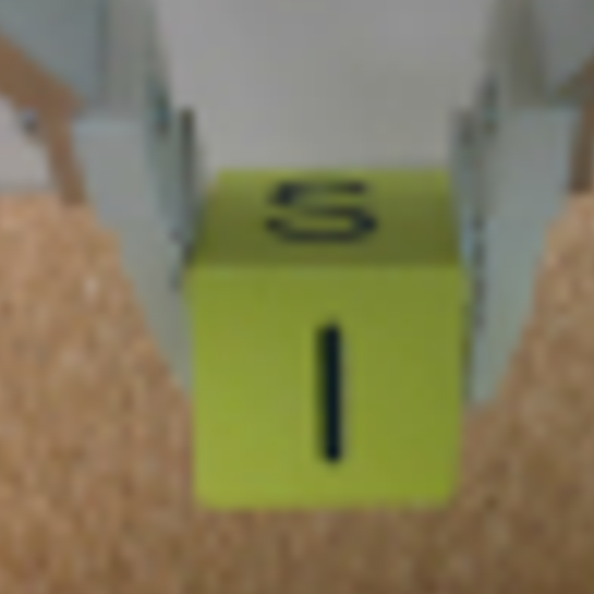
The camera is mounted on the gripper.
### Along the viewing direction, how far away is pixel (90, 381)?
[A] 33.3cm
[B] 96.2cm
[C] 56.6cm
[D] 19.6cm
[A] 33.3cm

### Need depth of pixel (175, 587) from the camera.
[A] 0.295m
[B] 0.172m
[A] 0.295m

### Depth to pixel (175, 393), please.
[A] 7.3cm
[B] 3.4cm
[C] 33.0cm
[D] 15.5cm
[C] 33.0cm

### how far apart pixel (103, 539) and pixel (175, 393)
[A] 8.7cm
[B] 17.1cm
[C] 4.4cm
[C] 4.4cm

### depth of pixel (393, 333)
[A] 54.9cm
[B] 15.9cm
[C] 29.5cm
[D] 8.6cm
[B] 15.9cm

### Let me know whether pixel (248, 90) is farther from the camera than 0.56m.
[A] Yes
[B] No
[B] No

